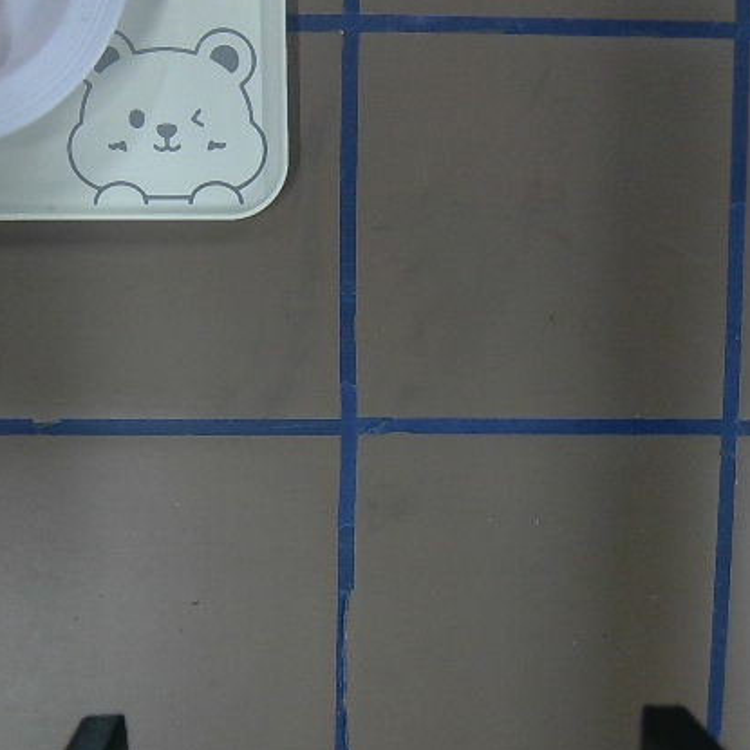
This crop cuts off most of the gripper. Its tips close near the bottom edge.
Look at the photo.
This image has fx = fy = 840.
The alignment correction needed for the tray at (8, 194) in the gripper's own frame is 7.7 in to the left and 6.2 in up.
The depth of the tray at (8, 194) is 19.5 in.
